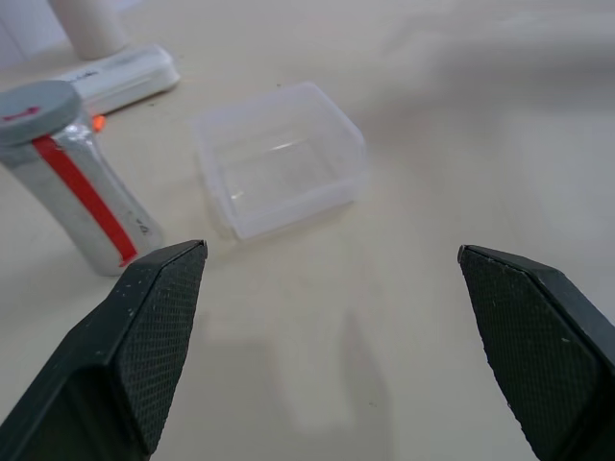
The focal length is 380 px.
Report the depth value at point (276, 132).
Point (276, 132) sits about 33.2 centimeters away.

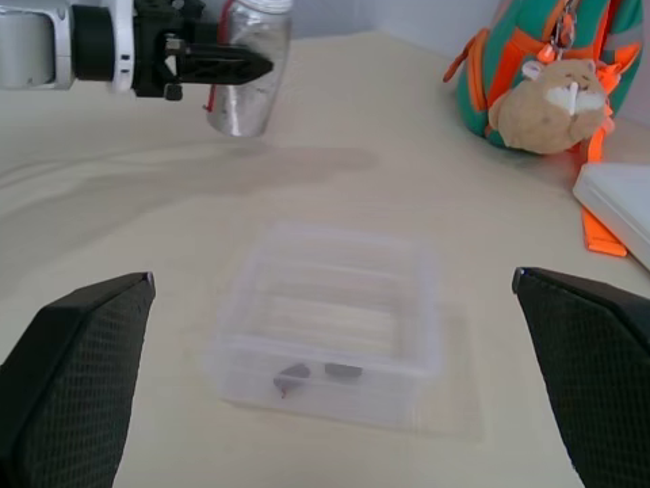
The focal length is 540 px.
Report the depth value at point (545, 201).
Point (545, 201) sits about 46.7 centimeters away.

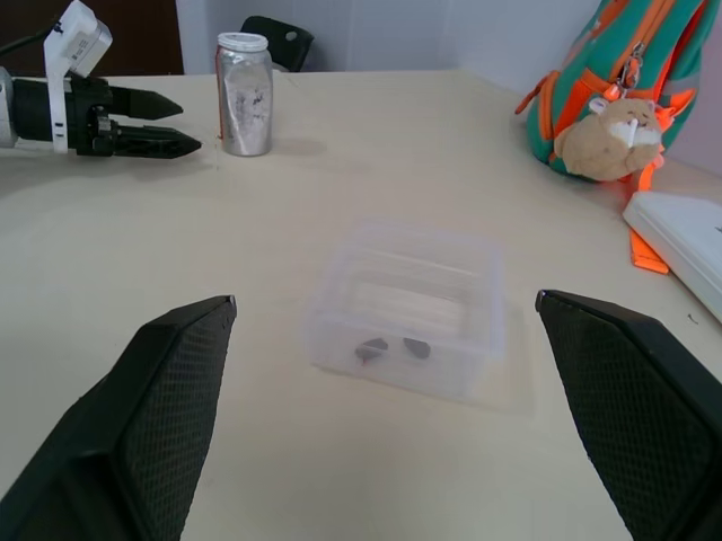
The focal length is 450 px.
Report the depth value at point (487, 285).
Point (487, 285) sits about 32.4 centimeters away.

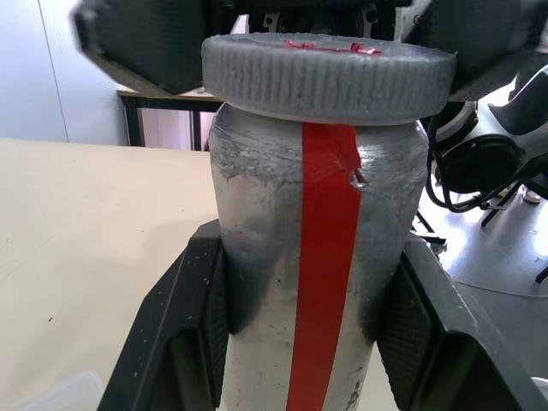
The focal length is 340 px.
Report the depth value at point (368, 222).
Point (368, 222) sits about 6.1 centimeters away.

